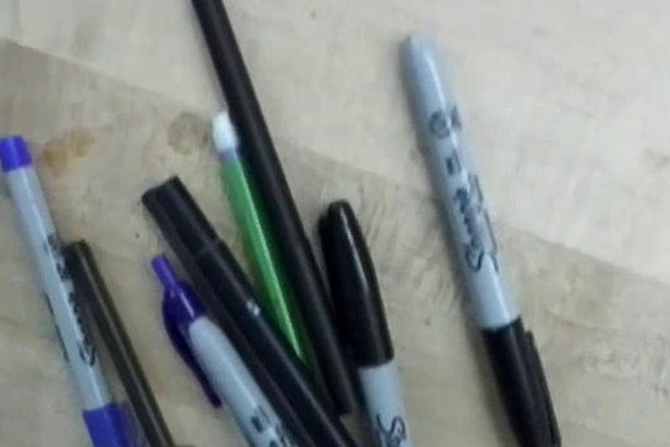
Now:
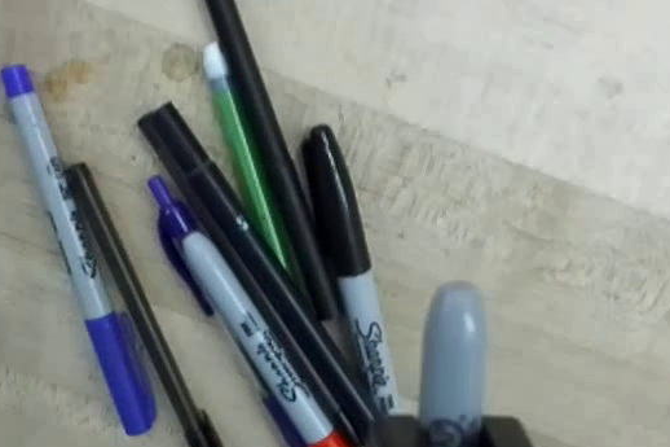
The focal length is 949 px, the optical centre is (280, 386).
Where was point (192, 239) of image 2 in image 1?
[198, 324]
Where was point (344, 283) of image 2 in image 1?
[364, 374]
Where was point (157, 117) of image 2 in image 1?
[162, 192]
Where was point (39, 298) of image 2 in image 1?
[34, 386]
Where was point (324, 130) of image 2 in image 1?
[342, 206]
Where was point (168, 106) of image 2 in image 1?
[174, 181]
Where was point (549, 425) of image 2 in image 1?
out of view
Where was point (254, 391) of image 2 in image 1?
out of view
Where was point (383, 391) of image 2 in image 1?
out of view
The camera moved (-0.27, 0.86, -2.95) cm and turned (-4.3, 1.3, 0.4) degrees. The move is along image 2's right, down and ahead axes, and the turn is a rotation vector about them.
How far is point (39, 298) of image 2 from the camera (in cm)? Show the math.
In image 1: (34, 386)
Lens distortion: small
Without the rotation = (34, 386) rotated by (4.3, -1.3, -0.4) degrees = (10, 316)
Parallax in x = 10 - 39 = -29 px
Pixels from centre = 10 - 280 = -270 px
Depth = (focal length * move right - pixels from centre * move ahead) / parallax = (949 * (-0.27) - (-270) * (-2.95)) / (-29) = (-256.23 - 796.5) / (-29) = -1052.73 / (-29) = 36.3 cm
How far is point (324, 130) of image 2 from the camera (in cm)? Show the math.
In image 1: (342, 206)
Lens distortion: small
Without the rotation = (342, 206) rotated by (4.3, -1.3, -0.4) degrees = (320, 131)
Parallax in x = 320 - 324 = -4 px, too small to triangulate
Depth by eye ~ 30.6 cm
